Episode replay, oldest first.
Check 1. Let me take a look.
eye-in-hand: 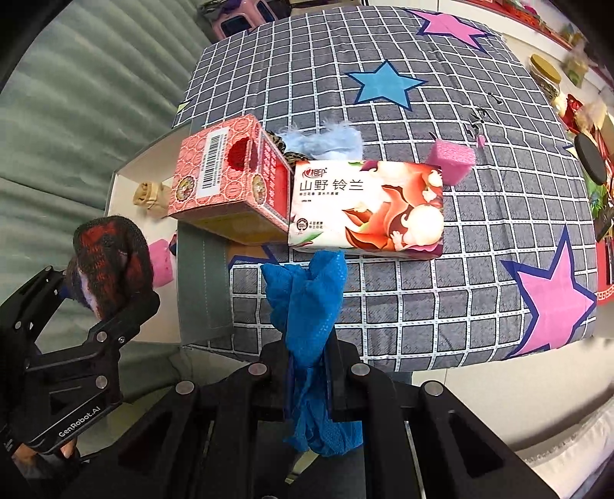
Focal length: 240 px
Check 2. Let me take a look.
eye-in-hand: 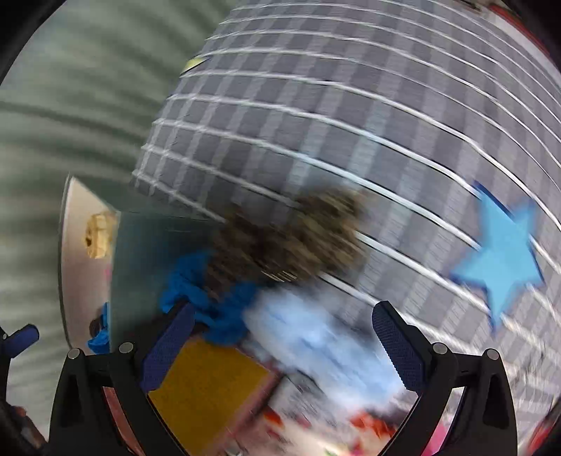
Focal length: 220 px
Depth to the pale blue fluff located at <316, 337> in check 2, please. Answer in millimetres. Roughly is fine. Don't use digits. one hundred thirty-nine millimetres
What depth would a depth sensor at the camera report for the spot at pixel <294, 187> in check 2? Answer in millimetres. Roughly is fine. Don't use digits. one hundred sixty-eight millimetres
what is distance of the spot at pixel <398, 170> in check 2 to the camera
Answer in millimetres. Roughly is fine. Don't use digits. one hundred forty millimetres
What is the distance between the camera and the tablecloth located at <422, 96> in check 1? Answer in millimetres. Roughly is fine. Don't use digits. two hundred sixty-six millimetres
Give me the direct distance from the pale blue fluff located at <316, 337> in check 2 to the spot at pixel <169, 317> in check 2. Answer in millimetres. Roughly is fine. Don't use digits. ninety-nine millimetres
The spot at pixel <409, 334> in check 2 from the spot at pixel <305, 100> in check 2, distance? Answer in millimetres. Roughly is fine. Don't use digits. one hundred eighty-seven millimetres
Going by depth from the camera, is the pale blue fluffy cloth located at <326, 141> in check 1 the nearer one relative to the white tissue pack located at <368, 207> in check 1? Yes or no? no
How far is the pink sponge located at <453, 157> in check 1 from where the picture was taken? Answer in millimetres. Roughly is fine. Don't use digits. one hundred eighty-seven millimetres
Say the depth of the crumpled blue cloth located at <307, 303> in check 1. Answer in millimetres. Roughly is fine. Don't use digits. one hundred three millimetres
